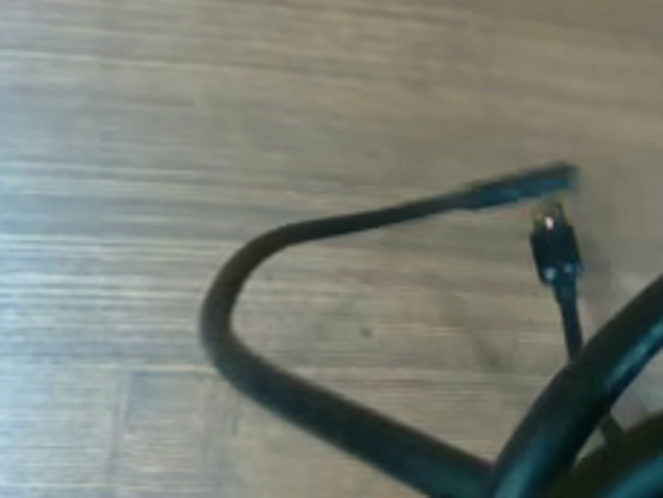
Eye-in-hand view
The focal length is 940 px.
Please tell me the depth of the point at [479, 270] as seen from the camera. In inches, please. about 13.8in
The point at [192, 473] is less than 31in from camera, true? yes
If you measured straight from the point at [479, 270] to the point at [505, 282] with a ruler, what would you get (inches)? about 0.4in
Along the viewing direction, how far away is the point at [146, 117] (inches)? about 13.9in
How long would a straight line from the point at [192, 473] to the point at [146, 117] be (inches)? about 5.0in
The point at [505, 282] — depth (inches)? about 13.8in
